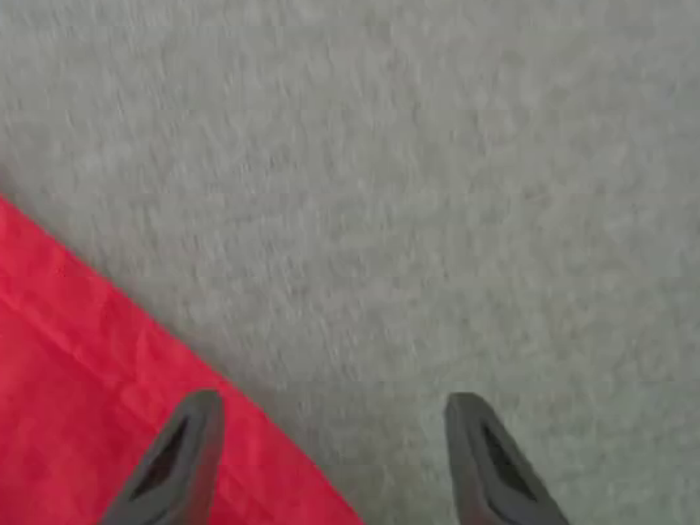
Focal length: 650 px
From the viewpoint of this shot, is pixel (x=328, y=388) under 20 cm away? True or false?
True

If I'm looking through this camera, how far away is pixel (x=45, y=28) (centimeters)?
16.3 cm

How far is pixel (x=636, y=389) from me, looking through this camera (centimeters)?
13.0 cm

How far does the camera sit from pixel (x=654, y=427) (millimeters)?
128 mm

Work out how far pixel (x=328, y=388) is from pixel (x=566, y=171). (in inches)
2.8 in

